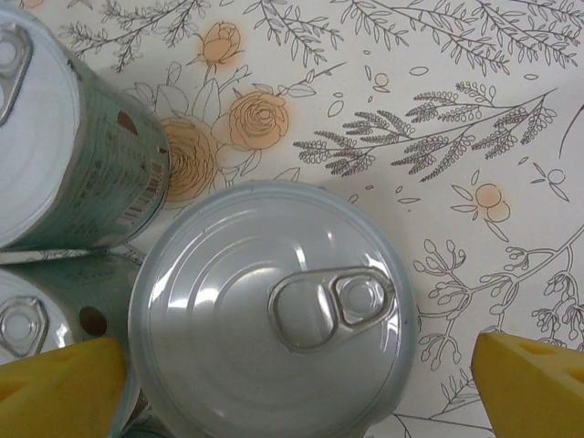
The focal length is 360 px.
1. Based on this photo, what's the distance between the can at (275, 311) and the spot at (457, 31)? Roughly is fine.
14 centimeters
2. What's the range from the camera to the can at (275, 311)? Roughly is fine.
9 centimeters
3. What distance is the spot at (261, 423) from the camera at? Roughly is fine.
9 centimeters
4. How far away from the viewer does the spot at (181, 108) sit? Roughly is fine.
16 centimeters
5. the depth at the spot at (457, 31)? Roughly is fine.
15 centimeters
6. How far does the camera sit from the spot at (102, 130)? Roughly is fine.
11 centimeters
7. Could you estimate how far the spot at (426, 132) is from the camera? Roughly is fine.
15 centimeters
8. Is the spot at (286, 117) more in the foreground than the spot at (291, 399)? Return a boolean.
False
